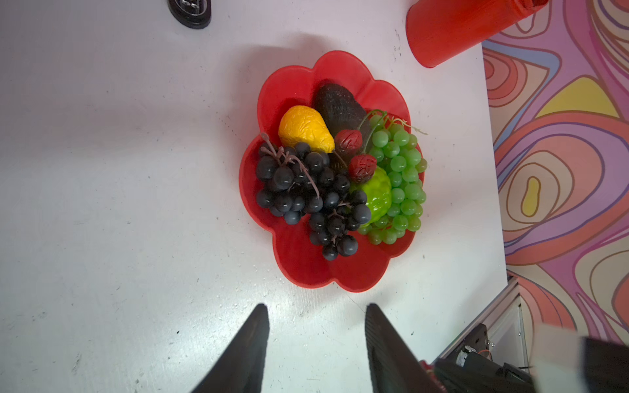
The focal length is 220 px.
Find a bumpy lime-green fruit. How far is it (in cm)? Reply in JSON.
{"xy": [374, 197], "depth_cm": 24.0}
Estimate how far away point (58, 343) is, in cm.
17.0
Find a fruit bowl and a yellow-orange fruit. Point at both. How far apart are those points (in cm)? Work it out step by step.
Fruit bowl: at (306, 272), depth ~ 23.0 cm
Yellow-orange fruit: at (303, 129), depth ~ 21.9 cm
Gap in the image plane ~ 13.7 cm
Depth gap = 23.0 - 21.9 = 1.1 cm
Straight-line distance = sqrt(gap in the image plane**2 + depth gap**2) = sqrt(13.7**2 + 1.1**2) = 13.7 cm
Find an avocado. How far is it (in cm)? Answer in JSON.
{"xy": [337, 102], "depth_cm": 24.1}
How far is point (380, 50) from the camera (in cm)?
34.8
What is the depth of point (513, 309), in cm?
58.0
